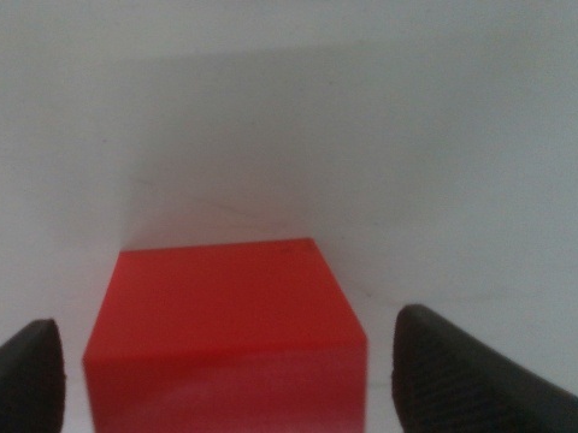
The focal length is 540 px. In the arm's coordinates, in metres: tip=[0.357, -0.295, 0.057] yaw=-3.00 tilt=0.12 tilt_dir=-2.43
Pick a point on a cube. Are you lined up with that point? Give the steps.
Cube: pixel (225, 331)
Where the gripper would land: (234, 358)
Gap right in the picture: about -0.003 m
Gap up in the picture: about 0.014 m
Picture right, in the arm's axes = (cos(yaw), sin(yaw)) = (cos(-3.00), sin(-3.00)) = (-0.990, -0.141)
Picture up, in the arm's axes = (-sin(yaw), cos(yaw)) = (0.141, -0.990)
Move = gap right * picture right + gap up * picture up = -0.003 * (-0.990, -0.141) + 0.014 * (0.141, -0.990) = (0.005, -0.013) m
New position = tip + move = (0.357, -0.295) + (0.005, -0.013) = (0.362, -0.308) m
Length of the move = sqrt(0.005^2 + (-0.013)^2) = 0.014 m
Lined up (within 0.02 m)? 0.014 < 0.02, so yes
